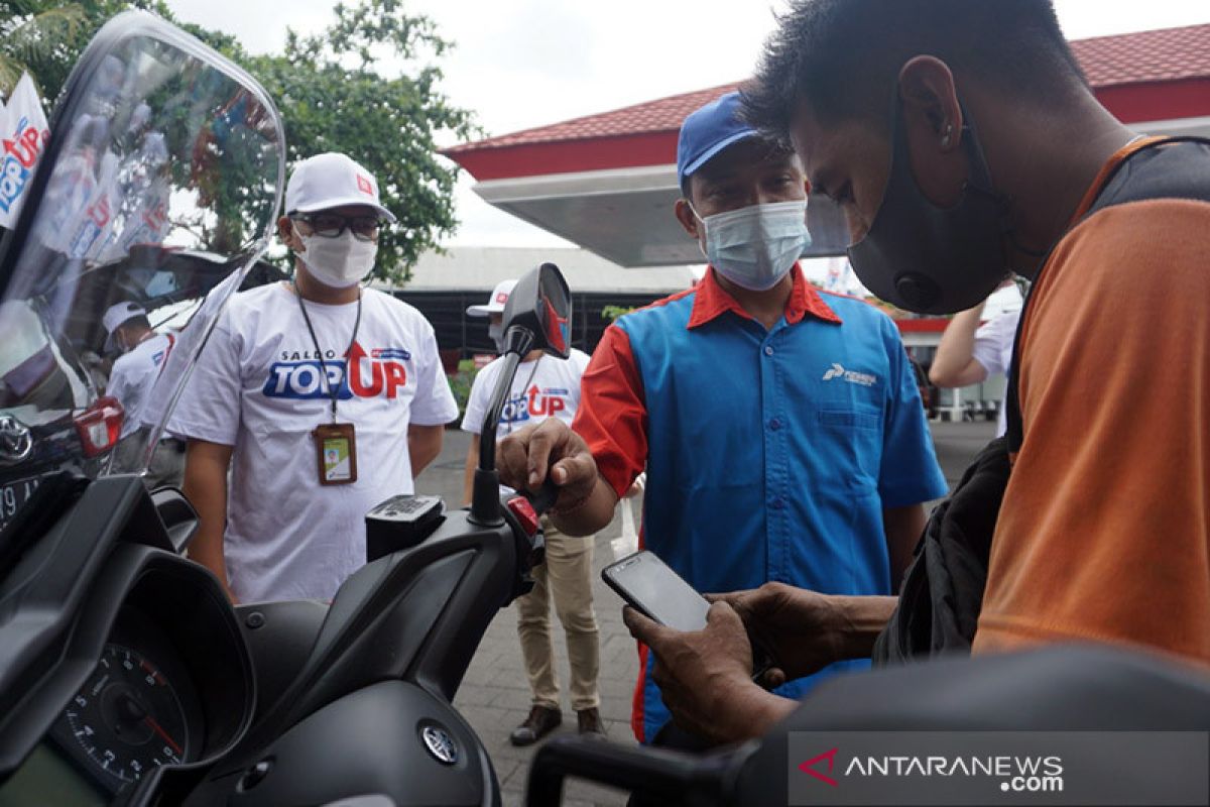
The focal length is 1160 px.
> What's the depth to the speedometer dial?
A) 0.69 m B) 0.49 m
A)
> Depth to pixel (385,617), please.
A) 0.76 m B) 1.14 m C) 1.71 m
A)
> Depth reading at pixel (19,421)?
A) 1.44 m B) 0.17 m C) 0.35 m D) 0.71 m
D)
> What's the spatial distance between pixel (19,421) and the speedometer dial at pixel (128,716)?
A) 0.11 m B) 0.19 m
B)
